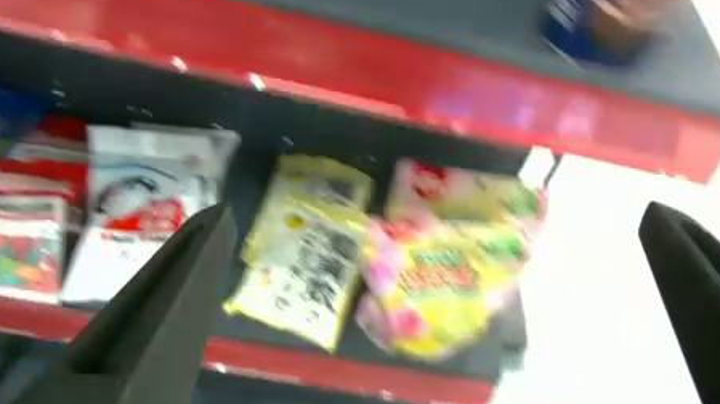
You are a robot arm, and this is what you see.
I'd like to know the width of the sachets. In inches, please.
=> 5.6 inches
